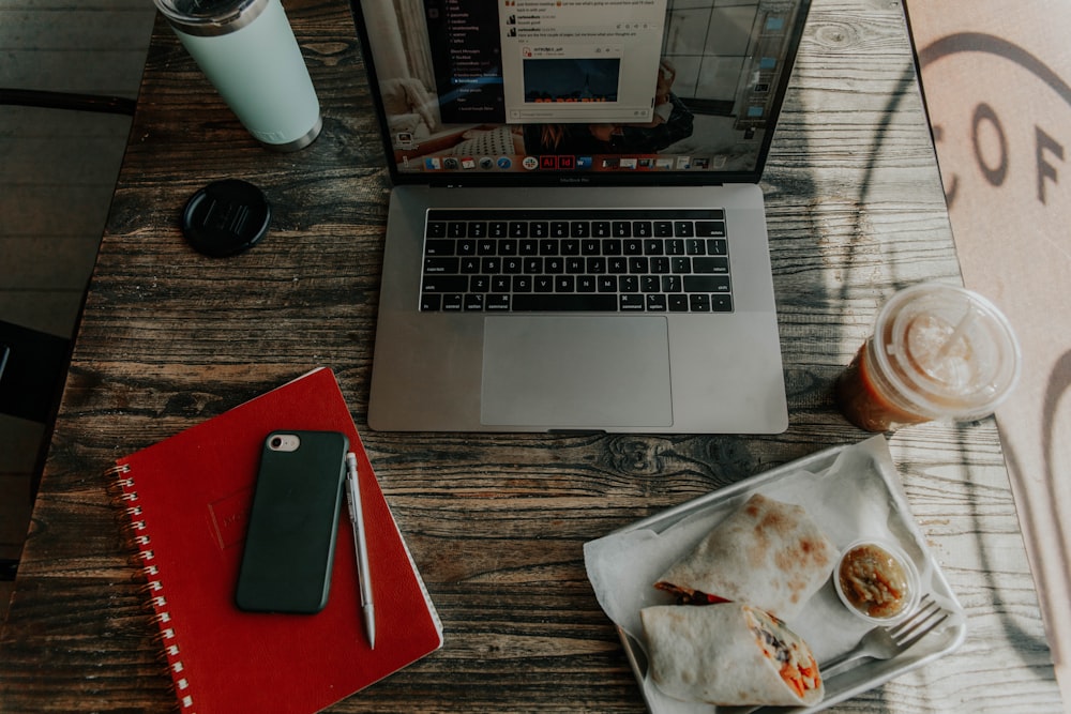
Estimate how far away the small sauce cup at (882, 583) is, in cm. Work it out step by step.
Edge pixels: (833, 582), (919, 582)
Actual span ~ 7.1 cm
Span in pixels = 919 - 833 = 86 px
Focal length ~ 710 px
Depth = focal length * actual span / span in pixels = 710 * 7.1 / 86 = 58.6 cm
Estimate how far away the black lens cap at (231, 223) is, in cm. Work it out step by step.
Edge pixels: (179, 218), (270, 218)
Actual span ~ 10.0 cm
Span in pixels = 270 - 179 = 91 px
Depth = focal length * actual span / span in pixels = 710 * 10.0 / 91 = 78.0 cm
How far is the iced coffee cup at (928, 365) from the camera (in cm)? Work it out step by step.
Edge pixels: (839, 379), (1019, 379)
Actual span ~ 15.5 cm
Span in pixels = 1019 - 839 = 180 px
Depth = focal length * actual span / span in pixels = 710 * 15.5 / 180 = 61.1 cm
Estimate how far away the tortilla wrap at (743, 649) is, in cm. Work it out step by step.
Edge pixels: (648, 665), (818, 665)
Actual span ~ 13.3 cm
Span in pixels = 818 - 648 = 170 px
Depth = focal length * actual span / span in pixels = 710 * 13.3 / 170 = 55.5 cm
